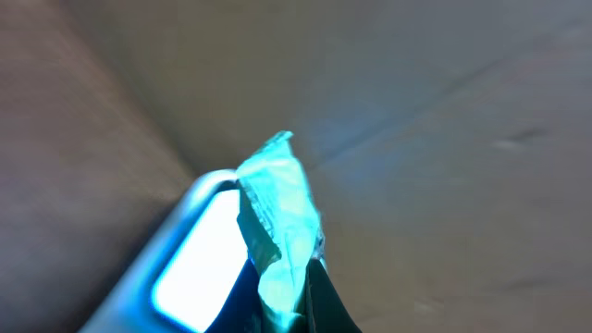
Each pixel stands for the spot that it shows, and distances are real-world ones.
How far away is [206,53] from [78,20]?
5.11 inches

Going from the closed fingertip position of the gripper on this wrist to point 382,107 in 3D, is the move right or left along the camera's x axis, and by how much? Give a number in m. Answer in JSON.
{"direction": "right", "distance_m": 0.057}

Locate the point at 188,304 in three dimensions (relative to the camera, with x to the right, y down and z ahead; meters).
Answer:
(-0.049, 0.066, 0.140)

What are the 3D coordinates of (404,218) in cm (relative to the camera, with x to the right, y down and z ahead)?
(8.0, 3.8, 21.4)

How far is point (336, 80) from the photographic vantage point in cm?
19.9

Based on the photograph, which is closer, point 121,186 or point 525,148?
point 525,148

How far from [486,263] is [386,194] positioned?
0.262ft

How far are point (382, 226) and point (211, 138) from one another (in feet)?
0.523

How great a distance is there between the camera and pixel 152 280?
134 mm

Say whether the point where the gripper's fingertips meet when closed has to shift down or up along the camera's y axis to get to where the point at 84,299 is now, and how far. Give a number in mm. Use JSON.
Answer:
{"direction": "down", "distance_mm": 44}

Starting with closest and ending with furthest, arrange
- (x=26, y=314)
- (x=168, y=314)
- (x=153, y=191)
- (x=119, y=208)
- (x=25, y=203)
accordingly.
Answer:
(x=168, y=314) < (x=26, y=314) < (x=25, y=203) < (x=119, y=208) < (x=153, y=191)

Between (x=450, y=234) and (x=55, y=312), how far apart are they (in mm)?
243

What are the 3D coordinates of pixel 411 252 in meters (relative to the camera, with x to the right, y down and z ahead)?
(0.088, 0.064, 0.222)

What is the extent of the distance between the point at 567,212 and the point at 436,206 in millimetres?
69

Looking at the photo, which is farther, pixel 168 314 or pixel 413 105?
pixel 413 105

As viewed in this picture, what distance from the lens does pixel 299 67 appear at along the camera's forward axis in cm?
20.7

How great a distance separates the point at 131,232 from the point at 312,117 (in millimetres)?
152

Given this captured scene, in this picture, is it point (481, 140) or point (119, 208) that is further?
point (119, 208)

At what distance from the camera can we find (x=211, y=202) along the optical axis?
0.535 ft

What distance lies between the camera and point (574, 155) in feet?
0.524

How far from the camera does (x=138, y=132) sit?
25.1 centimetres

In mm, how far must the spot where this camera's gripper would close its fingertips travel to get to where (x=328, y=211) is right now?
148

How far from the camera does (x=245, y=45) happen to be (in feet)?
0.716

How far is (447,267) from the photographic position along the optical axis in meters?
0.215

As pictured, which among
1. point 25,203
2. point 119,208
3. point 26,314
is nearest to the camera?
point 26,314

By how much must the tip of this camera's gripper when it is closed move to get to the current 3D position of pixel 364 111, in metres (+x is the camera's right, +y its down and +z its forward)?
(0.048, -0.070, 0.104)

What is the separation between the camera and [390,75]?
18.3 centimetres
